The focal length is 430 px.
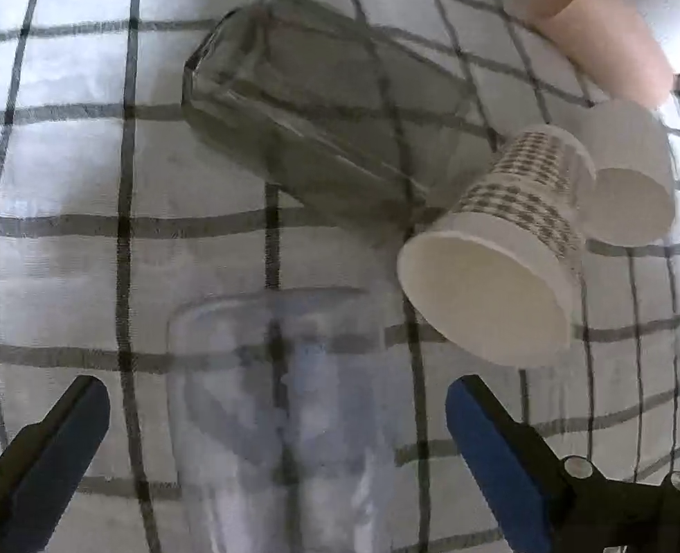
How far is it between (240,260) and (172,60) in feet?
0.323

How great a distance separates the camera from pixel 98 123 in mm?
150

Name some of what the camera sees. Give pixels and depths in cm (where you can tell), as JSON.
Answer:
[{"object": "checked cloth", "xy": [61, 178], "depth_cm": 14.3}, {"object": "clear plastic cup", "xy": [282, 455]}, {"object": "white cup", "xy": [625, 178], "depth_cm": 17.5}, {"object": "pink cup", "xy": [594, 25], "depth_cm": 20.0}, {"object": "checked paper cup", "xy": [504, 261], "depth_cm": 12.6}, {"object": "smoky glass tumbler", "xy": [317, 109]}]

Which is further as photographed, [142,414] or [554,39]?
[554,39]

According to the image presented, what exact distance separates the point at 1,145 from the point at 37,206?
38 mm

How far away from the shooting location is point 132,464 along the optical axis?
0.140 m

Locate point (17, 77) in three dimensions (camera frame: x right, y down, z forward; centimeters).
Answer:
(-14.7, -9.3, 13.9)

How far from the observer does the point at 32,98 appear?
141 millimetres

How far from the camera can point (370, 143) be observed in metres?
0.125

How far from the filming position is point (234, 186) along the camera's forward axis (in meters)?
0.165

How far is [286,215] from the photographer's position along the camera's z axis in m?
0.170

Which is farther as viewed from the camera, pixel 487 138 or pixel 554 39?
pixel 554 39

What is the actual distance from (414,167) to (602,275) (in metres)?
0.170

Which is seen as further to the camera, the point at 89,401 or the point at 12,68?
the point at 12,68

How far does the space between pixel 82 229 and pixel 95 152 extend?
33mm

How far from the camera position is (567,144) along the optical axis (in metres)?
0.160

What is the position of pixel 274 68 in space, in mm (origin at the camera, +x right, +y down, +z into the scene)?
(-19, -66, 123)

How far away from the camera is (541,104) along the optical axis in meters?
0.228
